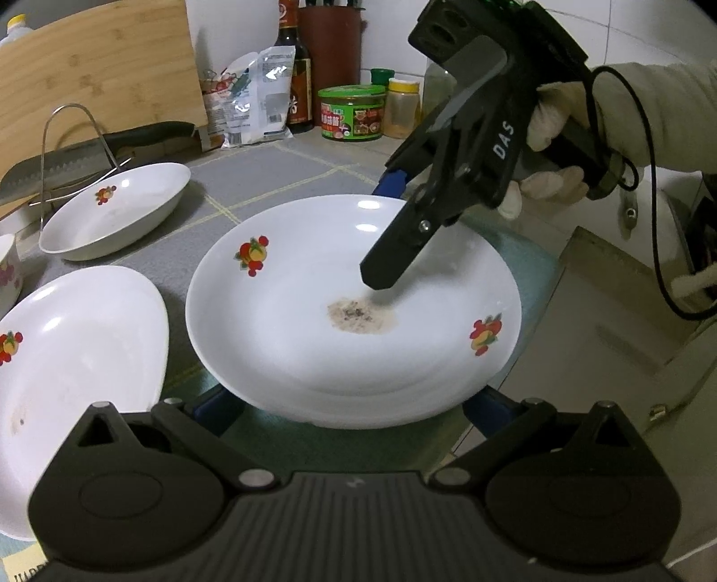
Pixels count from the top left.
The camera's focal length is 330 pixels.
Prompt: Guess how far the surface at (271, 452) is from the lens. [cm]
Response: 13.4 centimetres.

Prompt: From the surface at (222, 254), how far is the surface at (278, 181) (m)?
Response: 0.174 metres.

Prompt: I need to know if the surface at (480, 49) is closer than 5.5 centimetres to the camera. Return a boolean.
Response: False

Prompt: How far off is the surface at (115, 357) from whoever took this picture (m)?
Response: 0.159 metres.

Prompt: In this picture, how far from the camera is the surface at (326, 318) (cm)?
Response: 18.8 centimetres.

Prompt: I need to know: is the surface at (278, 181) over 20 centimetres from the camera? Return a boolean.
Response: True

